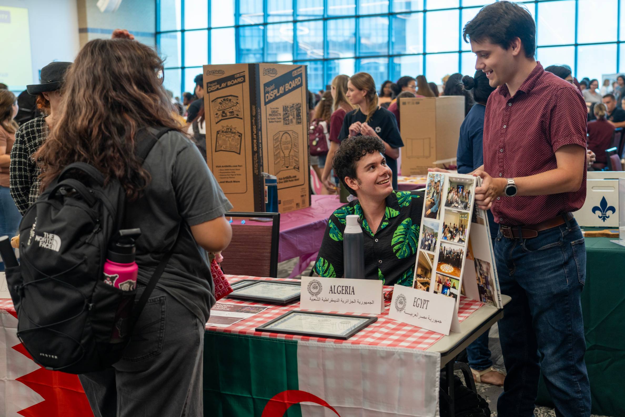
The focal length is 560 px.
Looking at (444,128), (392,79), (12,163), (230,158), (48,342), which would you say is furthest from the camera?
(392,79)

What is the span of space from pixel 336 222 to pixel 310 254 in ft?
4.75

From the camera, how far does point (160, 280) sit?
1189 millimetres

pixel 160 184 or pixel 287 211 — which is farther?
pixel 287 211

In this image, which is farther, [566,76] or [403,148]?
[403,148]

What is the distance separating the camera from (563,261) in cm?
161

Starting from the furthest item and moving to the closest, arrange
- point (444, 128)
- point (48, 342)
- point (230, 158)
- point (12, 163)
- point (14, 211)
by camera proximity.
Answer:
point (444, 128) > point (14, 211) > point (230, 158) > point (12, 163) > point (48, 342)

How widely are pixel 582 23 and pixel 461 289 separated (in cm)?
1213

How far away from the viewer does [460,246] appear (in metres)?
1.44

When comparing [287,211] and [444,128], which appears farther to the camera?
[444,128]

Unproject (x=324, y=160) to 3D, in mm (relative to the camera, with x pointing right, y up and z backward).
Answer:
(140, 551, -6387)

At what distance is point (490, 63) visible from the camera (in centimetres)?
161

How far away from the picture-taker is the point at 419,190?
2.08 meters

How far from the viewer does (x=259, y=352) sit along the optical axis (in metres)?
1.52

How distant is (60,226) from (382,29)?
1359 cm

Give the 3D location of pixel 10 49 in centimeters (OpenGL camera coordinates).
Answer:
(-726, 381, -1337)

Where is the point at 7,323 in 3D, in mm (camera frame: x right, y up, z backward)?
(-1006, -381, -1837)

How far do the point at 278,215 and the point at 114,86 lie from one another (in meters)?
1.29

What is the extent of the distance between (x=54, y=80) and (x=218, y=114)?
1.12 metres

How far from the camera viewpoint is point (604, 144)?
645cm

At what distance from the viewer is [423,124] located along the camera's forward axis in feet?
15.0

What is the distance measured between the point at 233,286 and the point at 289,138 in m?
1.48

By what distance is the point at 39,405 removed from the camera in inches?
73.8
